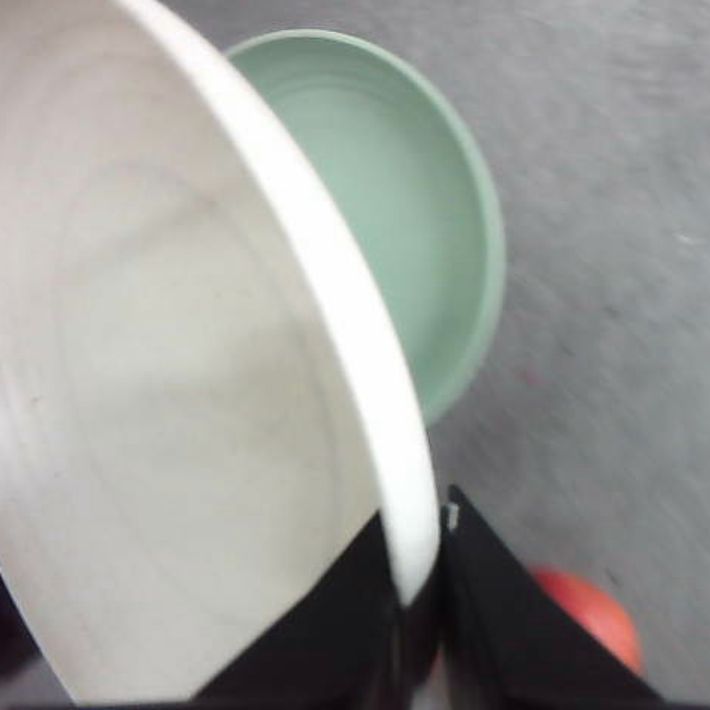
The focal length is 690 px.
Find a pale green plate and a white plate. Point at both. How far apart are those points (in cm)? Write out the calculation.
Pale green plate: pixel (397, 158), depth ≈ 32.4 cm
White plate: pixel (165, 365), depth ≈ 16.5 cm
Gap in the image plane ≈ 10.5 cm
Depth gap = 32.4 - 16.5 = 15.9 cm
Straight-line distance = sqrt(gap in the image plane^2 + depth gap^2) = sqrt(10.5^2 + 15.9^2) = 19.1 cm
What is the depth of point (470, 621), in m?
0.086
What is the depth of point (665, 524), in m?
0.440
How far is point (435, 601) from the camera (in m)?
0.104
